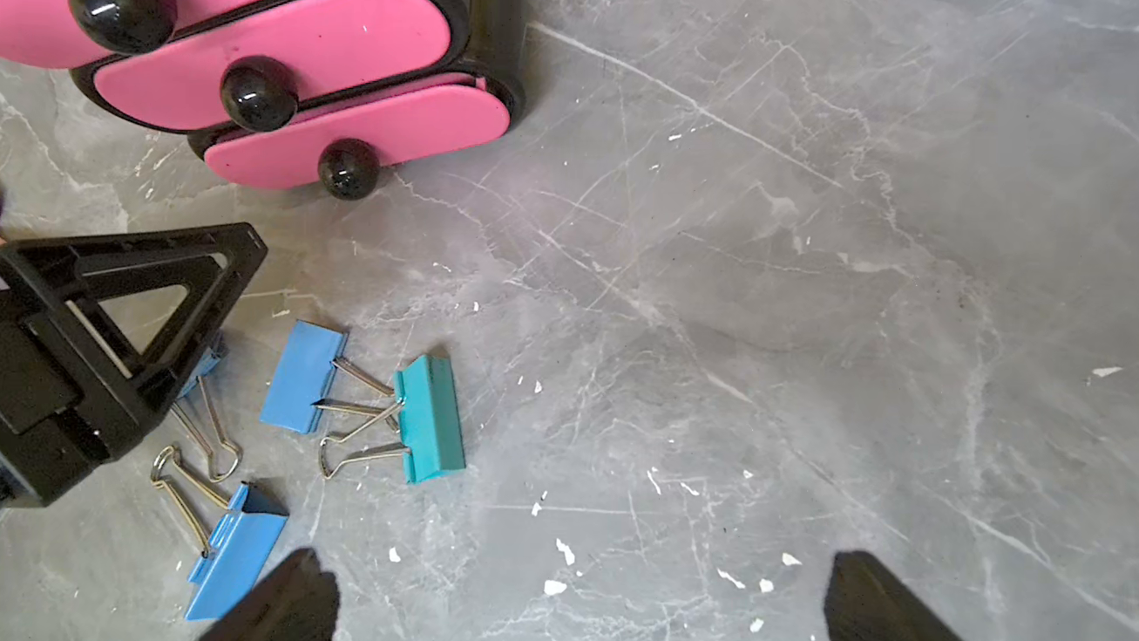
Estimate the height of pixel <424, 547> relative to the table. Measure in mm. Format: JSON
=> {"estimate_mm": 0}
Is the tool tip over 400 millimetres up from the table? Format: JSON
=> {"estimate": false}
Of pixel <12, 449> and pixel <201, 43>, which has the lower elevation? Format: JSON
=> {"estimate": "pixel <201, 43>"}
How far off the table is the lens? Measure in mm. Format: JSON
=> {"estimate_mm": 264}
